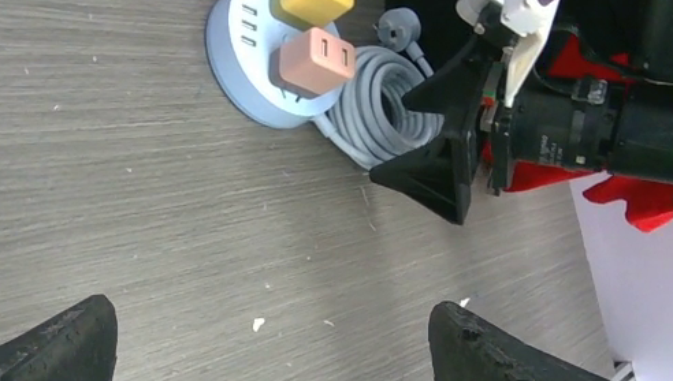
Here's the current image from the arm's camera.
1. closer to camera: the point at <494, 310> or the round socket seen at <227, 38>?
The round socket seen at <227, 38>
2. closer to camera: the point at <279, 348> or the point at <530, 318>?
The point at <279, 348>
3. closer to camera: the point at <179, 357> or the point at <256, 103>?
The point at <179, 357>
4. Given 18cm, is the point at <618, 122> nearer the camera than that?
No
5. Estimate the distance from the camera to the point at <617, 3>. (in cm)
36.9cm
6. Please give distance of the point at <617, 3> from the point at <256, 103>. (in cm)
22.7cm
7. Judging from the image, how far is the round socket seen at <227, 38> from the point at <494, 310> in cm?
36.9cm
